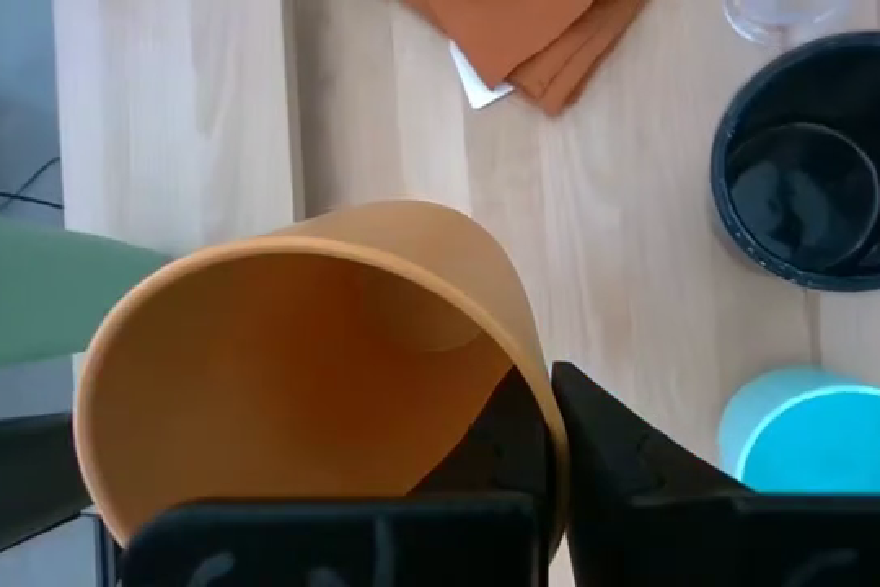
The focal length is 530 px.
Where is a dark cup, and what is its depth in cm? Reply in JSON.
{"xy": [861, 154], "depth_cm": 27.9}
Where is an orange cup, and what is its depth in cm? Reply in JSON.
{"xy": [300, 361], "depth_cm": 14.3}
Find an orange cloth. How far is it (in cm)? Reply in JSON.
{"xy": [535, 43], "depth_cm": 31.6}
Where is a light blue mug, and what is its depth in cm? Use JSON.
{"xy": [822, 434], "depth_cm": 27.2}
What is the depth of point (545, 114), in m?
0.327
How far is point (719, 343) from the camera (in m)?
0.298
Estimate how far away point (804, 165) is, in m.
0.287
